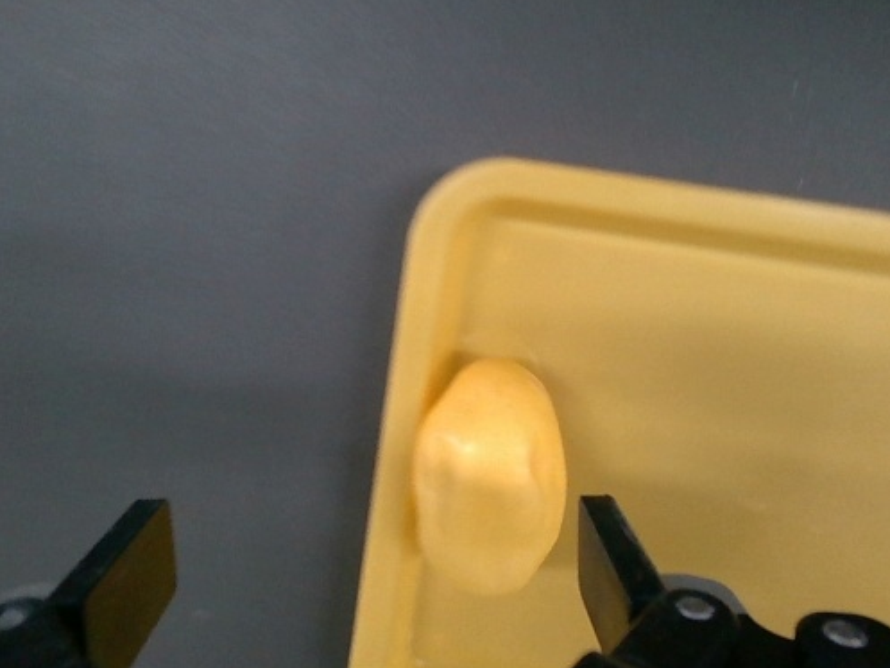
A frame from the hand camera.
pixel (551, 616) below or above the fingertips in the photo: below
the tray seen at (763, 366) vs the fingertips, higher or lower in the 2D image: higher
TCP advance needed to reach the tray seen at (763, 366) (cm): 13.8
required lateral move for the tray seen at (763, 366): right
